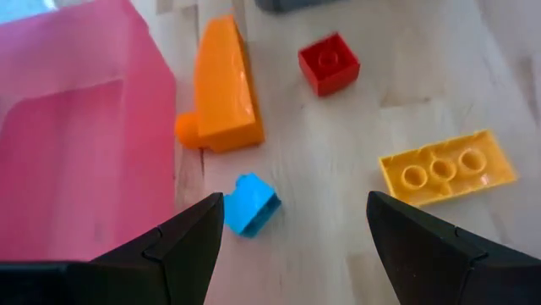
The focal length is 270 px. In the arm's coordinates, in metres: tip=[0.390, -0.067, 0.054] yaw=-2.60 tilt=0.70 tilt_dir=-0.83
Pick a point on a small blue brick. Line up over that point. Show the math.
Small blue brick: pixel (251, 203)
Where the gripper would land: (307, 221)
Gap right in the image ≈ -0.029 m
Gap up in the image ≈ 0.007 m
Image right, in the arm's axes = (cos(yaw), sin(yaw)) = (cos(-2.60), sin(-2.60)) = (-0.857, -0.516)
Image up, in the arm's axes = (-sin(yaw), cos(yaw)) = (0.516, -0.857)
Move = gap right · image right + gap up · image up = -0.029 · (-0.857, -0.516) + 0.007 · (0.516, -0.857) = (0.028, 0.009) m
Target = tip + move = (0.390, -0.067) + (0.028, 0.009) = (0.418, -0.058) m
Distance to move = √(0.028² + 0.009²) = 0.029 m
Lined up before moving (within 0.02 m)? 0.029 ≥ 0.02, so no
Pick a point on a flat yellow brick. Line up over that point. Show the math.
Flat yellow brick: pixel (447, 166)
Where the gripper would land: (307, 221)
Gap right in the image ≈ 0.081 m
Gap up in the image ≈ 0.026 m
Image right, in the arm's axes = (cos(yaw), sin(yaw)) = (cos(-2.60), sin(-2.60)) = (-0.857, -0.516)
Image up, in the arm's axes = (-sin(yaw), cos(yaw)) = (0.516, -0.857)
Move = gap right · image right + gap up · image up = 0.081 · (-0.857, -0.516) + 0.026 · (0.516, -0.857) = (-0.056, -0.064) m
Target = tip + move = (0.390, -0.067) + (-0.056, -0.064) = (0.334, -0.131) m
Distance to move = √((-0.056)² + (-0.064)²) = 0.085 m
Lined up before moving (within 0.02 m)? 0.085 ≥ 0.02, so no
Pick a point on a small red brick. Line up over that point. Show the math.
Small red brick: pixel (329, 63)
Where the gripper would land: (307, 221)
Gap right in the image ≈ 0.020 m
Gap up in the image ≈ 0.103 m
Image right, in the arm's axes = (cos(yaw), sin(yaw)) = (cos(-2.60), sin(-2.60)) = (-0.857, -0.516)
Image up, in the arm's axes = (-sin(yaw), cos(yaw)) = (0.516, -0.857)
Move = gap right · image right + gap up · image up = 0.020 · (-0.857, -0.516) + 0.103 · (0.516, -0.857) = (0.036, -0.099) m
Target = tip + move = (0.390, -0.067) + (0.036, -0.099) = (0.426, -0.166) m
Distance to move = √(0.036² + (-0.099)²) = 0.105 m
Lined up before moving (within 0.02 m)? 0.105 ≥ 0.02, so no
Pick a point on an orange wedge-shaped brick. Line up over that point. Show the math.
Orange wedge-shaped brick: pixel (224, 88)
Where the gripper would land: (307, 221)
Gap right in the image ≈ -0.050 m
Gap up in the image ≈ 0.084 m
Image right, in the arm's axes = (cos(yaw), sin(yaw)) = (cos(-2.60), sin(-2.60)) = (-0.857, -0.516)
Image up, in the arm's axes = (-sin(yaw), cos(yaw)) = (0.516, -0.857)
Move = gap right · image right + gap up · image up = -0.050 · (-0.857, -0.516) + 0.084 · (0.516, -0.857) = (0.086, -0.046) m
Target = tip + move = (0.390, -0.067) + (0.086, -0.046) = (0.476, -0.113) m
Distance to move = √(0.086² + (-0.046)²) = 0.098 m
Lined up before moving (within 0.02 m)? 0.098 ≥ 0.02, so no
